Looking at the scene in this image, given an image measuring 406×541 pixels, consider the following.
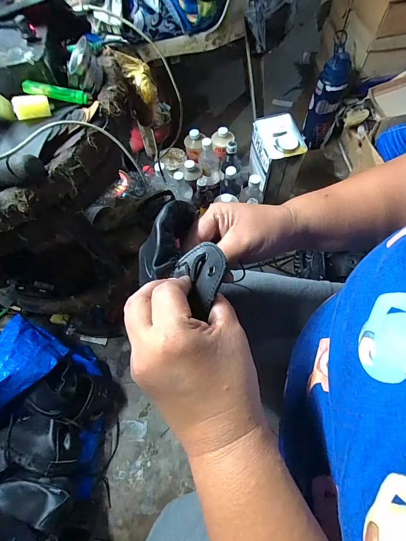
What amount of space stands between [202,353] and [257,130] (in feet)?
2.51

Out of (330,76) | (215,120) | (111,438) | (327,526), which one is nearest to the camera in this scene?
(327,526)

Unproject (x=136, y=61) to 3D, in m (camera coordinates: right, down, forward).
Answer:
(-0.095, -0.296, 0.402)

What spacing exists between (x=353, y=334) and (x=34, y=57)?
0.46 meters

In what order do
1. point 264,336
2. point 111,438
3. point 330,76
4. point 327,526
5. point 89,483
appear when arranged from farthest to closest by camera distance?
point 330,76
point 111,438
point 89,483
point 264,336
point 327,526

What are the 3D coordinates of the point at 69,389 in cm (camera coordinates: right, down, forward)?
(-30.1, 26.8, 64.0)

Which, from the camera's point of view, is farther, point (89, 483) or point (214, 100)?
point (214, 100)

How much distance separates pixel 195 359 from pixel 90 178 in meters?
0.28

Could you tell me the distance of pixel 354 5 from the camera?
0.84 m

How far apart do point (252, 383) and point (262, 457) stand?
40 mm

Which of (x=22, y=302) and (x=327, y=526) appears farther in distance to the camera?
(x=22, y=302)

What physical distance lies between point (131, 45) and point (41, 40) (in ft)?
1.47

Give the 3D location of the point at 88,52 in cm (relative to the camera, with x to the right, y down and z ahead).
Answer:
(-14.4, -27.5, 35.8)

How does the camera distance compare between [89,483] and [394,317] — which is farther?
[89,483]

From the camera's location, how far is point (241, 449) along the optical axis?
16.1 centimetres

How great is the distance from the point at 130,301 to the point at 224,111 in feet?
3.91

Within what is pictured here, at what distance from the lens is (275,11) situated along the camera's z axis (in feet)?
3.87

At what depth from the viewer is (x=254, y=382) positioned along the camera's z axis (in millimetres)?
179

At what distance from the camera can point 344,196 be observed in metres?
0.29

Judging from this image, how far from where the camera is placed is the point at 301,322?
13.39 inches

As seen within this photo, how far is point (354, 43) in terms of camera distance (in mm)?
853

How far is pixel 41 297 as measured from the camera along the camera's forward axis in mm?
546

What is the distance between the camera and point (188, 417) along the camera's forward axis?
0.553ft
